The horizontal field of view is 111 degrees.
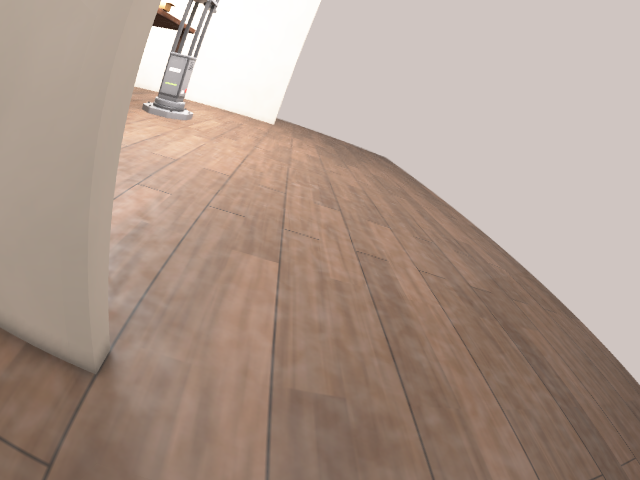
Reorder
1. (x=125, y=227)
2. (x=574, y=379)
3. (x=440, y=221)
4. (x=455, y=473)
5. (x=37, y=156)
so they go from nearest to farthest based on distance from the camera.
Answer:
(x=37, y=156) → (x=455, y=473) → (x=125, y=227) → (x=574, y=379) → (x=440, y=221)

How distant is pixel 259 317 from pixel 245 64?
3603mm

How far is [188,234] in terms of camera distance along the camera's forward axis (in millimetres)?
756

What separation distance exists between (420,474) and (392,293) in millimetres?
532

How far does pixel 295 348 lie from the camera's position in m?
0.545

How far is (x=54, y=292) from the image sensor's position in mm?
284

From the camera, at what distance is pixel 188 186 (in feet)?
3.381

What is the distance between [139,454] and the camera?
0.901 ft

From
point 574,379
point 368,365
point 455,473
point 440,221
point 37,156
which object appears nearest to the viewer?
point 37,156

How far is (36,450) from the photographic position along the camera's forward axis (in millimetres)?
208

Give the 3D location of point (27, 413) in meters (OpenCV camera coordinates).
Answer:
(-0.337, 0.200, 0.236)

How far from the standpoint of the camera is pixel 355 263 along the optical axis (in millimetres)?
958

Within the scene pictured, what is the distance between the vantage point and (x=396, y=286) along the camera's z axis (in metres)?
0.915

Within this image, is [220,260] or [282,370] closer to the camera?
[282,370]

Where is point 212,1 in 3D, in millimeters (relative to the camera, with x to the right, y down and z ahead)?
(-745, -1654, 1792)

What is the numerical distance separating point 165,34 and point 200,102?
1.004m

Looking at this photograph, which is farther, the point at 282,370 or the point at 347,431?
the point at 282,370

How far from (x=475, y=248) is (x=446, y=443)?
4.892 feet

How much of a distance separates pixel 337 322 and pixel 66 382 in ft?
1.652

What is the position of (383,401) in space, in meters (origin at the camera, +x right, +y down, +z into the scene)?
(0.105, 0.266, 0.494)

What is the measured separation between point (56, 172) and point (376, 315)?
670mm

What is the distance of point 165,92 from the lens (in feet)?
6.628

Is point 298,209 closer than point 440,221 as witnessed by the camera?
Yes
